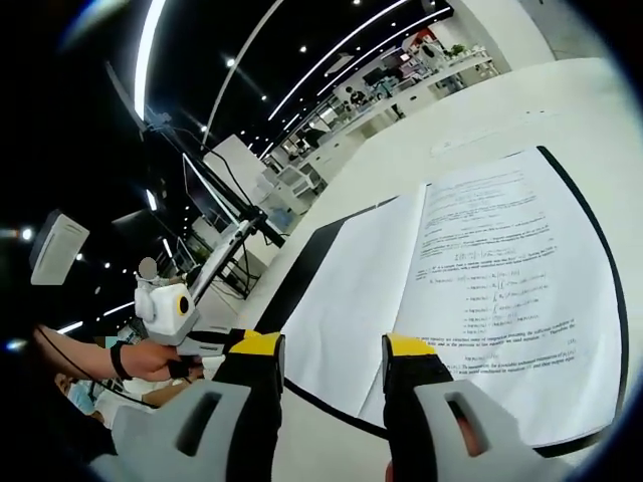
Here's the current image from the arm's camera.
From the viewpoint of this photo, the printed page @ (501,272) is 12.0 cm away.
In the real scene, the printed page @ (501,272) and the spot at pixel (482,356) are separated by 6.6 cm, point to point.
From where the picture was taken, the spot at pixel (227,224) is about 53.1 cm away.
